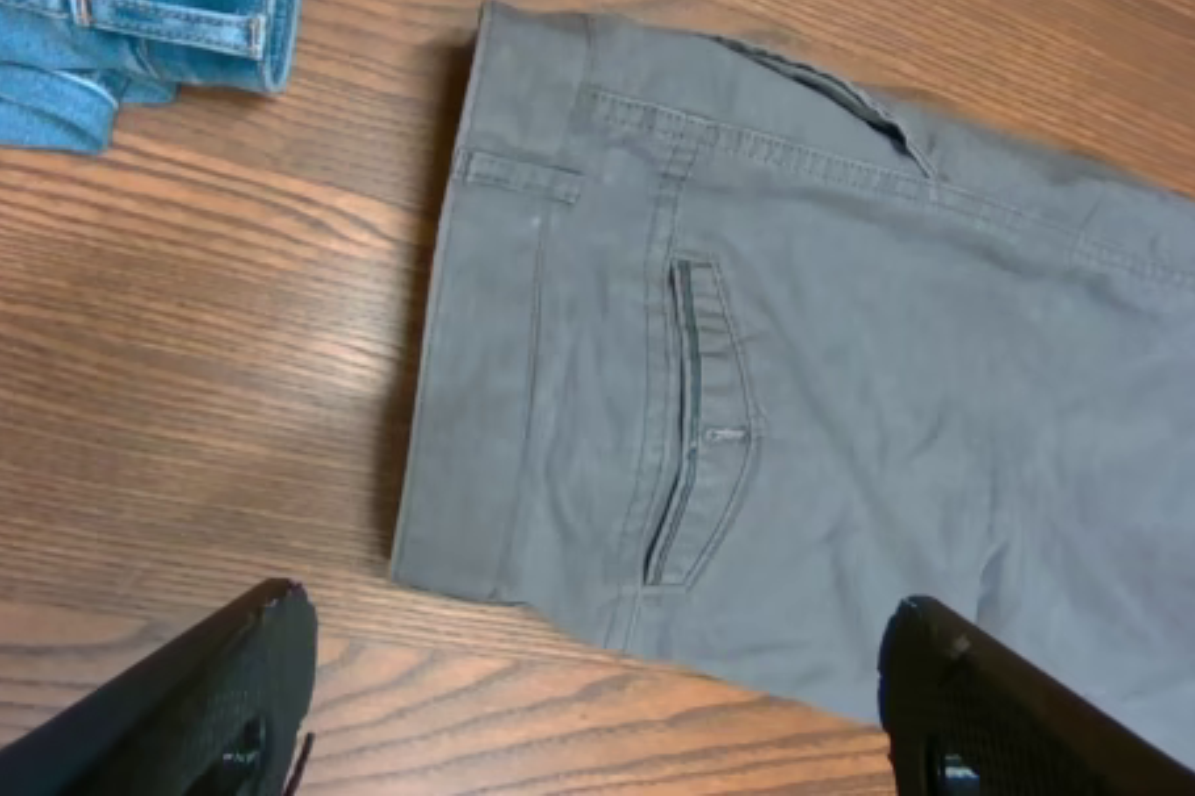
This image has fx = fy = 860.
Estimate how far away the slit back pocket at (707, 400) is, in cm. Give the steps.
Actual size ≈ 12.4 cm
Edges: (693, 577), (719, 271)
Size in pixels = √((719 − 693)² + (577 − 271)²) = 307 px
Depth = focal length × actual size ÷ size in pixels = 860 × 12.4 ÷ 307 = 34.7 cm
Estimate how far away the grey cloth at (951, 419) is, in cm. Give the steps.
Actual size ≈ 27.5 cm
Edges: (866, 718), (1030, 144)
Size in pixels = √((1030 − 866)² + (718 − 144)²) = 597 px
Depth = focal length × actual size ÷ size in pixels = 860 × 27.5 ÷ 597 = 39.6 cm
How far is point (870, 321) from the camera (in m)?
0.378
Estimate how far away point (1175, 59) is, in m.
0.462
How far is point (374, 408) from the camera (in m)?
0.318
